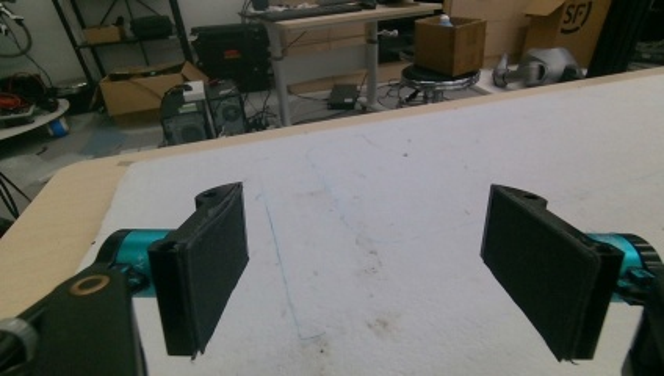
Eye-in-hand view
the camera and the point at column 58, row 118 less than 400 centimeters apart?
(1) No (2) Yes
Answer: 2
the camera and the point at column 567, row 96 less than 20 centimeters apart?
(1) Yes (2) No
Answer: 2
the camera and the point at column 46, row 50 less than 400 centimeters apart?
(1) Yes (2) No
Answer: 1
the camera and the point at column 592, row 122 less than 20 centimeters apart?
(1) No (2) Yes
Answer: 1
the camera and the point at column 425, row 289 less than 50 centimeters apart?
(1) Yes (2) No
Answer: 1
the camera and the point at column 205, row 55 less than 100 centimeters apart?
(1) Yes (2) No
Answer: 2
